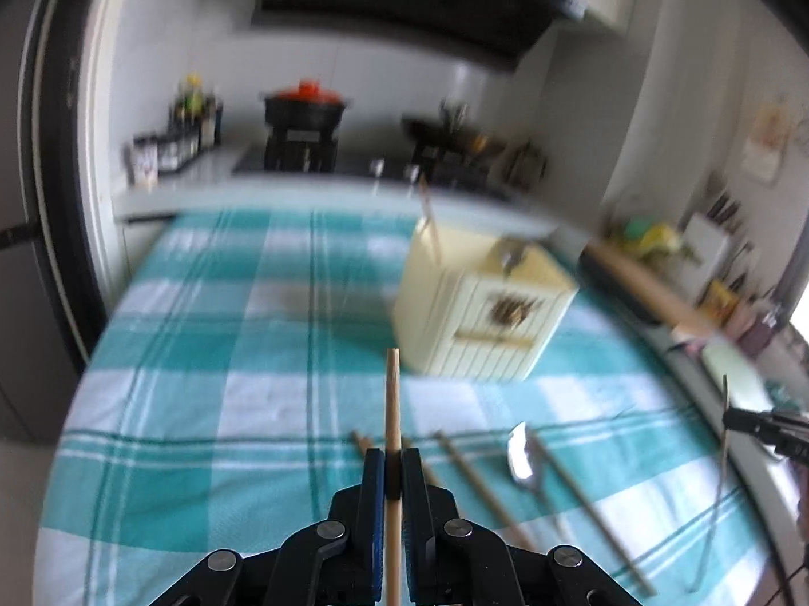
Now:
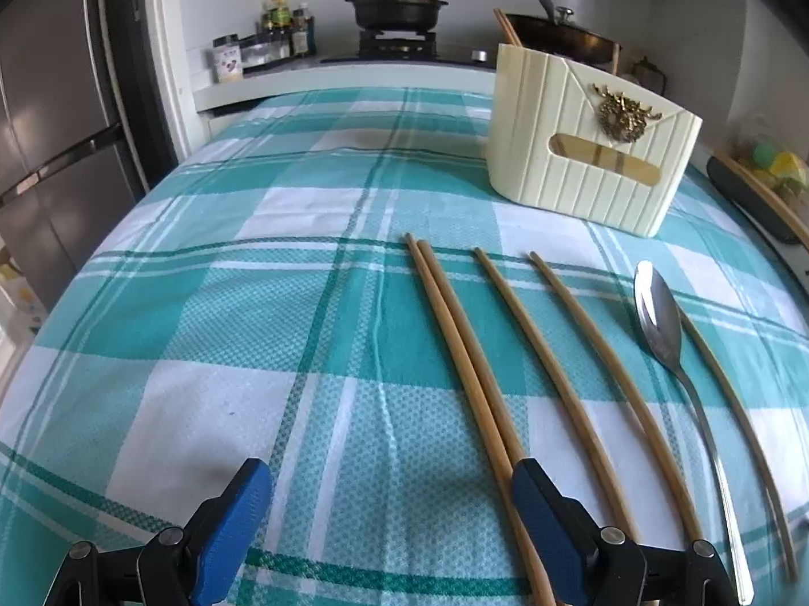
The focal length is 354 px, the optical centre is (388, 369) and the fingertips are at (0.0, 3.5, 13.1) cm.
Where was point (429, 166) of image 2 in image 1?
[353, 342]
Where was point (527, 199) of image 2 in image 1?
[431, 371]
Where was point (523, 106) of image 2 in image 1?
[434, 312]
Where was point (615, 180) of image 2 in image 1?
[499, 352]
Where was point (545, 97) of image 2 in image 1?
[453, 307]
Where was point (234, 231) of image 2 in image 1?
[215, 425]
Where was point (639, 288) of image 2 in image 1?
[512, 449]
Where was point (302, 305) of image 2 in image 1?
[301, 502]
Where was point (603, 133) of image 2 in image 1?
[493, 325]
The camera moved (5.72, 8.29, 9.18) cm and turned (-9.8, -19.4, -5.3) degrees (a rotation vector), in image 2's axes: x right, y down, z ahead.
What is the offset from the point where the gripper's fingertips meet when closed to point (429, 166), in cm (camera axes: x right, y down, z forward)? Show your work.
Same point in image 1: (353, 342)
Lens distortion: too large to triangulate
Estimated depth ~ 26.9 cm
Right of the camera ~ 3.5 cm
Down from the camera ~ -17.7 cm
Offset = (right, down, depth) - fingertips = (3.5, -17.7, 26.9) - (0.0, 3.5, 13.1) = (3.5, -21.2, 13.8) cm
If I closed now, would that point be between the fingertips? no
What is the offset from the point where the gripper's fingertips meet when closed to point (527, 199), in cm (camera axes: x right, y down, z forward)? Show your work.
Same point in image 1: (431, 371)
Lens distortion: too large to triangulate
Estimated depth ~ 22.7 cm
Right of the camera ~ 10.3 cm
Down from the camera ~ -12.7 cm
Offset = (right, down, depth) - fingertips = (10.3, -12.7, 22.7) - (0.0, 3.5, 13.1) = (10.3, -16.2, 9.6) cm
If I closed now, would that point be between the fingertips? no
